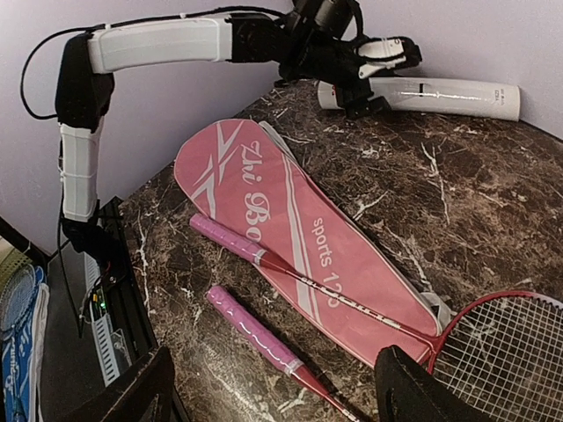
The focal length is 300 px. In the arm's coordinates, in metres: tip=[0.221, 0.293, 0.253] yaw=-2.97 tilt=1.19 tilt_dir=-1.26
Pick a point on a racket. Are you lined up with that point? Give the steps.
Racket: at (497, 356)
Going straight down, the gripper lands at: (355, 404)
Error right in the image ≈ 0.162 m
Error up in the image ≈ 0.015 m
Image right, in the arm's axes = (cos(yaw), sin(yaw)) = (cos(-2.97), sin(-2.97)) = (-0.985, -0.171)
Image up, in the arm's axes = (-sin(yaw), cos(yaw)) = (0.171, -0.985)
Move = error right * image right + error up * image up = 0.162 * (-0.985, -0.171) + 0.015 * (0.171, -0.985) = (-0.157, -0.042) m
Goal = tip + move = (0.221, 0.293) + (-0.157, -0.042) = (0.064, 0.251) m
Length of the move = sqrt((-0.157)^2 + (-0.042)^2) = 0.163 m
Lined up (within 0.02 m)? 0.163 >= 0.02, so no
